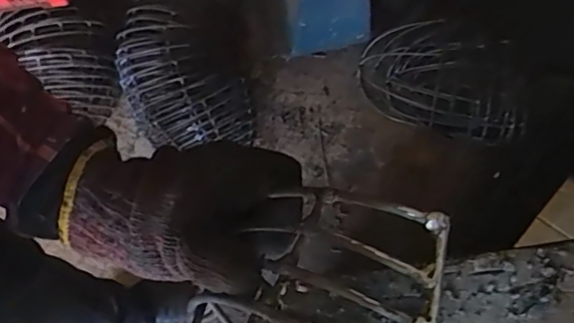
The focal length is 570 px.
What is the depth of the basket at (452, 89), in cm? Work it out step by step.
Endpoints: (357, 71), (523, 105)
Physical span ≈ 34.8 cm
Span in pixels = √((523 - 357)² + (105 - 71)²) = 169 px
Distance = focal length × physical span / span in pixels = 570 × 34.8 / 169 = 117.4 cm
